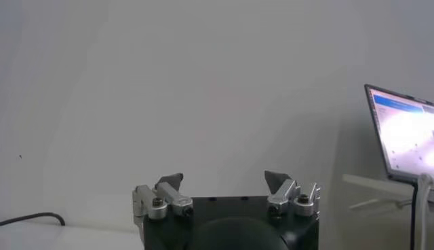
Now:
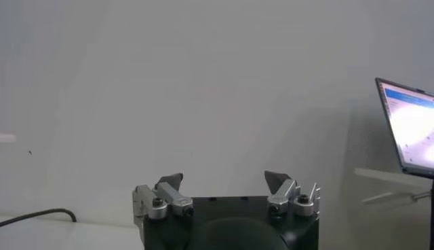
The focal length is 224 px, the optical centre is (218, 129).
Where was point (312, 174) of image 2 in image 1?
[302, 179]
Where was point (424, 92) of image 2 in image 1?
[413, 99]
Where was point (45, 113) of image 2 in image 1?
[36, 119]
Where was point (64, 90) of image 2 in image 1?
[55, 95]
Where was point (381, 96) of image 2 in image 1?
[369, 102]
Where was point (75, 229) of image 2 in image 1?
[63, 233]
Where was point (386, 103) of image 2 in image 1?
[374, 109]
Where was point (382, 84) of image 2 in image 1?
[371, 90]
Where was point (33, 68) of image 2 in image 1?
[25, 75]
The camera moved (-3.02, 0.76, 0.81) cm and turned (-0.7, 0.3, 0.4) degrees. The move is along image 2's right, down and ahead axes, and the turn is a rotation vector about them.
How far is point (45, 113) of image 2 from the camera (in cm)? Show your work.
Same point in image 1: (36, 119)
Lens distortion: small
Corrected for the turn = (36, 119) rotated by (0.7, -0.3, -0.4) degrees = (34, 117)
Shift in x = 34 - 45 = -11 px
Pixels from centre = 34 - 218 = -184 px
Depth = (focal length * move right - pixels from centre * move ahead) / shift = (224 * (-3.02) - (-184) * 0.81) / (-11) = (-676.48 - (-149.04)) / (-11) = -527.44 / (-11) = 47.9 cm
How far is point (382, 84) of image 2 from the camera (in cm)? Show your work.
Same point in image 1: (371, 90)
Lens distortion: small
Corrected for the turn = (371, 90) rotated by (0.7, -0.3, -0.4) degrees = (369, 86)
Shift in x = 369 - 382 = -13 px
Pixels from centre = 369 - 218 = 151 px
Depth = (focal length * move right - pixels from centre * move ahead) / shift = (224 * (-3.02) - 151 * 0.81) / (-13) = (-676.48 - 122.31) / (-13) = -798.79 / (-13) = 61.4 cm
